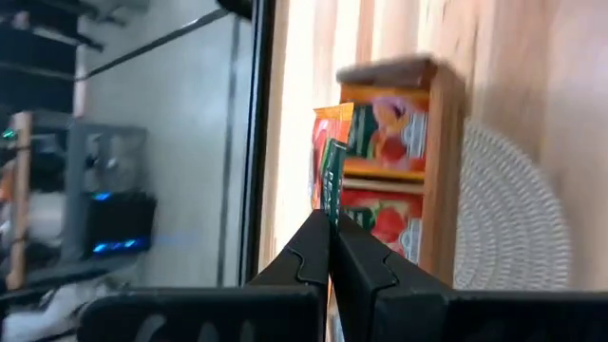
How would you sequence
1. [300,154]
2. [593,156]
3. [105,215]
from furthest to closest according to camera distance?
[105,215] > [300,154] > [593,156]

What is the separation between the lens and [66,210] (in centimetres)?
234.7

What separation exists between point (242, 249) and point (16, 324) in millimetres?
3707

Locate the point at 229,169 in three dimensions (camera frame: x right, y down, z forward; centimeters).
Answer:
(-47.3, -2.4, 190.2)

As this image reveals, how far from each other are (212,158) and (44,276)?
179.6 cm

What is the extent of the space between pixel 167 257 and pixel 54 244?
959 mm

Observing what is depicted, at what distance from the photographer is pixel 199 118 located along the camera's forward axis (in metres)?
2.167

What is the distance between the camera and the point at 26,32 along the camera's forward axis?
2976 millimetres

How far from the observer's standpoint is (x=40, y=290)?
97.13 inches

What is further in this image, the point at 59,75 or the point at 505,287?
the point at 59,75

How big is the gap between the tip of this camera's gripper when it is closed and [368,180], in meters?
0.126

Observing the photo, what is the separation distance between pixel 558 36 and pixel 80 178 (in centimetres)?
307.7

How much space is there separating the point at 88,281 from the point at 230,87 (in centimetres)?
255.6

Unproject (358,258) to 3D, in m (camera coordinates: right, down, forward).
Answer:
(0.012, 0.020, 0.072)

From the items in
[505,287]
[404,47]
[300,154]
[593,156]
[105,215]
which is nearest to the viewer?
[593,156]

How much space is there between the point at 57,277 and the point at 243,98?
2274mm

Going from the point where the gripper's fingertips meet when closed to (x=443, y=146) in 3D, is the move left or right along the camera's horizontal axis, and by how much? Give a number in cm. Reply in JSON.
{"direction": "right", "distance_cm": 7.9}

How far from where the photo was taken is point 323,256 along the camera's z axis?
72mm

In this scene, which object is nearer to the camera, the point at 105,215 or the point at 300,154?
the point at 300,154

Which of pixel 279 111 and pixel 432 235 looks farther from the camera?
pixel 279 111

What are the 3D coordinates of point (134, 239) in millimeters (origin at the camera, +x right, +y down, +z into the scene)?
(-1423, 552, 2535)

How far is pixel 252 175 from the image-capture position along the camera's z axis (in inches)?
14.93

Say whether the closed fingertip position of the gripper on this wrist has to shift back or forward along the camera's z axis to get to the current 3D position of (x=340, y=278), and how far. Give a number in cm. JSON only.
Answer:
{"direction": "back", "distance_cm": 2.4}

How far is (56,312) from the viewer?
9.724ft

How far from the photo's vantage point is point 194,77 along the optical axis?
2226 mm

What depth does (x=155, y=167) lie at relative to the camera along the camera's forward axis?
8.537ft

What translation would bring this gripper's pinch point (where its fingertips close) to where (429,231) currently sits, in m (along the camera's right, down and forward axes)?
(0.069, 0.018, 0.085)
